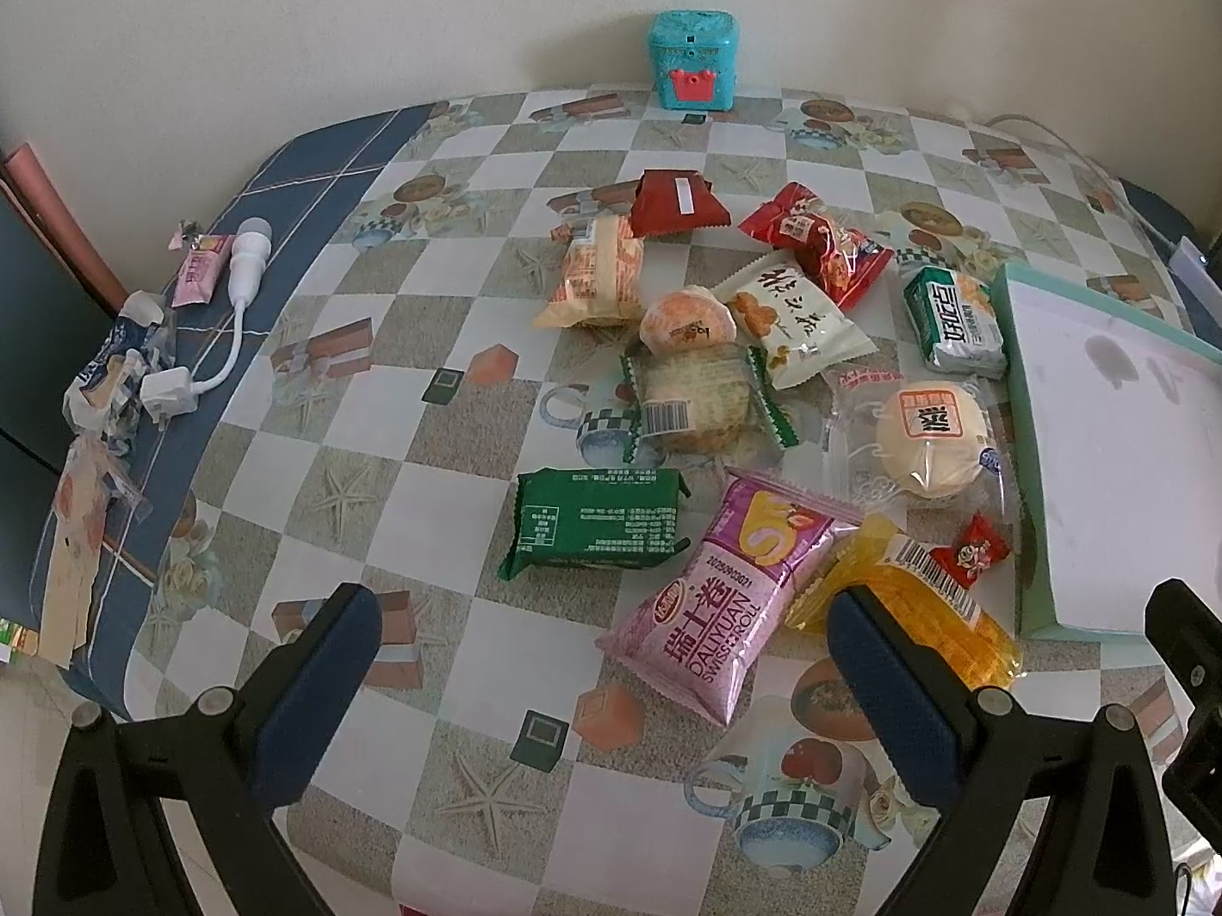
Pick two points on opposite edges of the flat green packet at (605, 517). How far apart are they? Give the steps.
Actual size ≈ 7.2 cm
Opposite edges: (513, 525), (678, 511)
Apparent size = √((678 − 513)² + (525 − 511)²) = 166 px
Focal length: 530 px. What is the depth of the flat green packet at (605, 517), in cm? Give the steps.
Depth = focal length × actual size ÷ apparent size = 530 × 7.2 ÷ 166 = 23.0 cm
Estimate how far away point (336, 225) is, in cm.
42.4
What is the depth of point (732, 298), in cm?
28.6
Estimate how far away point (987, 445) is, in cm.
19.5
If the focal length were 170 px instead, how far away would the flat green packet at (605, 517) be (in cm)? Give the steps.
Depth = focal length × actual size ÷ apparent size = 170 × 7.2 ÷ 166 = 7.4 cm
